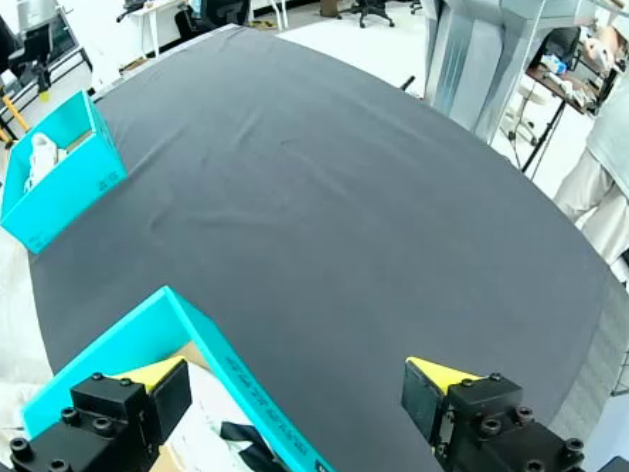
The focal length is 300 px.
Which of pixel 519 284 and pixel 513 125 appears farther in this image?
pixel 513 125

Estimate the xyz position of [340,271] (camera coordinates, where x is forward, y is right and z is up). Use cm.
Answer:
(43.4, 3.8, -5.2)

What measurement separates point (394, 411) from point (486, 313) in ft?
0.661

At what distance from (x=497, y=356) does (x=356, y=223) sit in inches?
12.14

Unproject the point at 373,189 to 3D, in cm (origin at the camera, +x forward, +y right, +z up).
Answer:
(51.2, 10.3, 8.2)

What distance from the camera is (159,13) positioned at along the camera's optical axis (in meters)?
2.147

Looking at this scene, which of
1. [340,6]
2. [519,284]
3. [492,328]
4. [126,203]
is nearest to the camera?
[492,328]

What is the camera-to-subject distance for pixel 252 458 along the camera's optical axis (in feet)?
0.787

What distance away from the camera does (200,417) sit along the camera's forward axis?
0.851 ft

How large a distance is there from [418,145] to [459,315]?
0.350 meters

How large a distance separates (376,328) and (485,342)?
0.563 ft

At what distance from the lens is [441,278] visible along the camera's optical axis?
42.4cm

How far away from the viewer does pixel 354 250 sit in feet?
1.482

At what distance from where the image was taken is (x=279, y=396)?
0.345 m

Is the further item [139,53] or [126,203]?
[139,53]

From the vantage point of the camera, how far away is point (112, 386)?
0.062 m

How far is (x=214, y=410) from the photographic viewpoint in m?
0.279

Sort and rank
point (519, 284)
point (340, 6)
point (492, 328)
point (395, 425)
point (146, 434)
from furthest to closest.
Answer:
point (340, 6) → point (519, 284) → point (492, 328) → point (395, 425) → point (146, 434)

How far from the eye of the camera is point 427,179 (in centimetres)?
52.3

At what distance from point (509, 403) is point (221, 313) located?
15.64 inches

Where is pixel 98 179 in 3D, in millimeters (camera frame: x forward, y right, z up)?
(504, -452, 126)

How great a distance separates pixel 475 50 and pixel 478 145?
0.375 m

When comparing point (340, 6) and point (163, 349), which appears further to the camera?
point (340, 6)
